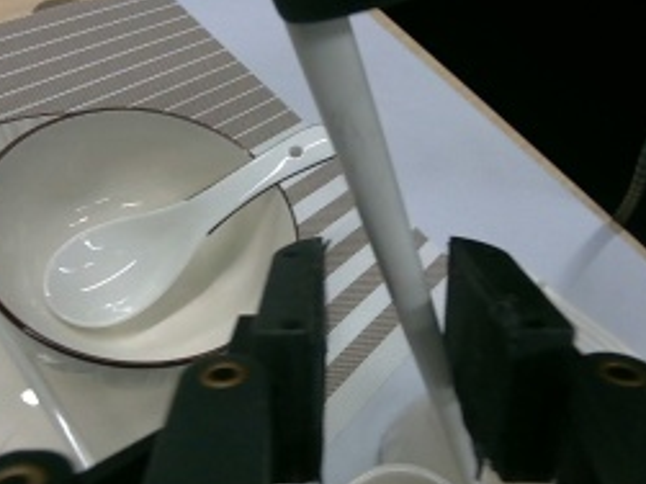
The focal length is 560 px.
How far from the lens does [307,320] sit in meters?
0.079

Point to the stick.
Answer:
(369,194)

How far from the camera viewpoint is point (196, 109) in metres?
0.345

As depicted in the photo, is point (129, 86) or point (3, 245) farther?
point (129, 86)

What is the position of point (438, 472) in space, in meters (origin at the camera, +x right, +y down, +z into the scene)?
(0.044, 0.088, 0.211)

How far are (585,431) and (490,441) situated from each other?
0.063 feet

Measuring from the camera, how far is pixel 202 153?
244mm

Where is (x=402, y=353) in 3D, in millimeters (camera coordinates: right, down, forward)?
(43, 59, 295)

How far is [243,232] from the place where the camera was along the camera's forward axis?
25.2 centimetres

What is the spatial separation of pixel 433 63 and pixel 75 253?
13.20 inches

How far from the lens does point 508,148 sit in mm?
420

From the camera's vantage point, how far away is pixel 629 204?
1.491ft

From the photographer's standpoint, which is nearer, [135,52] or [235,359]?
[235,359]

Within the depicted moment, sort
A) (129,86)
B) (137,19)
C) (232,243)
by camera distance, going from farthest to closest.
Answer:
1. (137,19)
2. (129,86)
3. (232,243)

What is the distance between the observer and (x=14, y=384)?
0.225 meters

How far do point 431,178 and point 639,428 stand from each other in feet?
1.063

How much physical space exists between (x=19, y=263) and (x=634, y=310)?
361 millimetres

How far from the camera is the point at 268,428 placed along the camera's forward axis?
6.5cm
